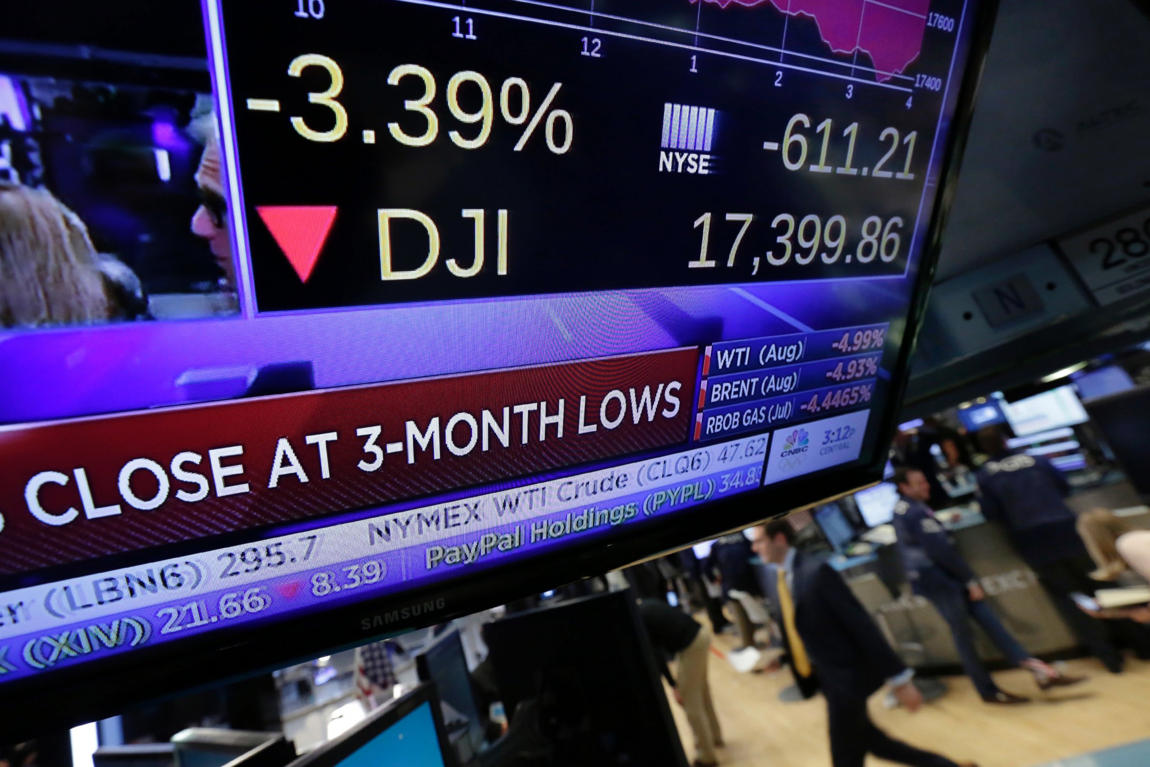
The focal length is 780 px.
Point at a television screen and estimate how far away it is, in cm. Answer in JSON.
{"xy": [1045, 411], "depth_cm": 489.4}
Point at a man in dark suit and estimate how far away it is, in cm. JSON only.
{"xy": [1047, 537], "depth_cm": 461.6}
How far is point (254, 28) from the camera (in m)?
1.113
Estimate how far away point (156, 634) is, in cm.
121.4
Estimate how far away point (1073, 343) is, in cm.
264.0
